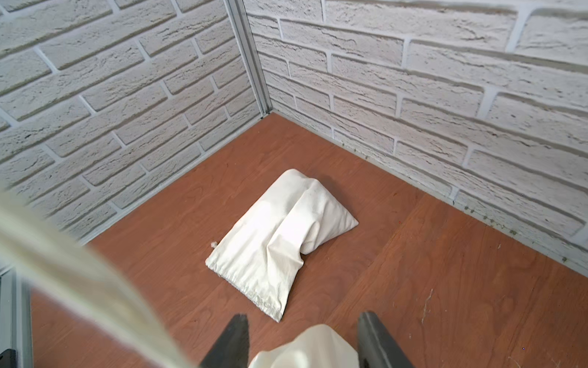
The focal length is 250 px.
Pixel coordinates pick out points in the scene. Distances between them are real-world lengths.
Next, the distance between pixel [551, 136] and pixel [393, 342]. 0.411 m
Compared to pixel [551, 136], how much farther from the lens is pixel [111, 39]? 0.228 m
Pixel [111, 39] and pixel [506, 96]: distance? 0.728 m
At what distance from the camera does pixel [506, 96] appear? 0.331 m
